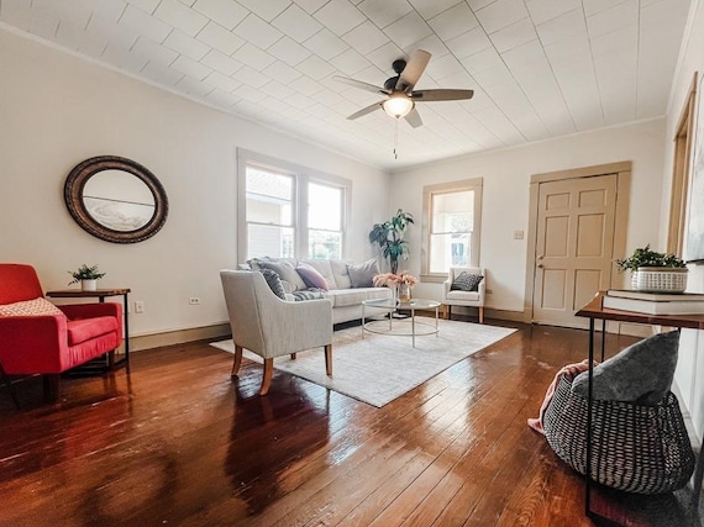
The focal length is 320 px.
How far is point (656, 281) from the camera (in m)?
1.16
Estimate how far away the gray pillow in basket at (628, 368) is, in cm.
118.2
